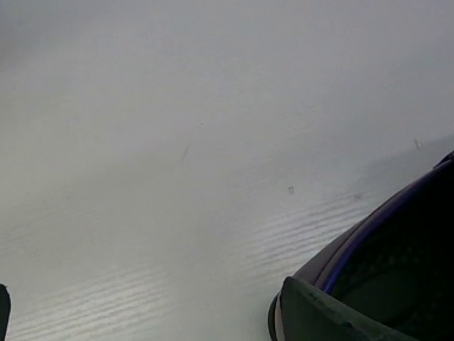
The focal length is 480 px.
**Question for the scene: gripper goes 10cm ahead in its facing direction — is the dark purple loafer at column 441, row 265 still beyond it?**
no

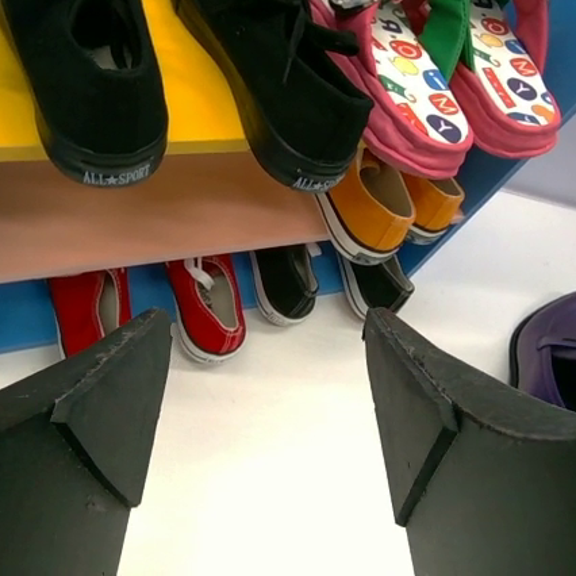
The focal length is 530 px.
**Question for the scene: gripper goes 10cm ahead in its facing direction — is the pink flip-flop at column 502, row 92 still beyond it?**
yes

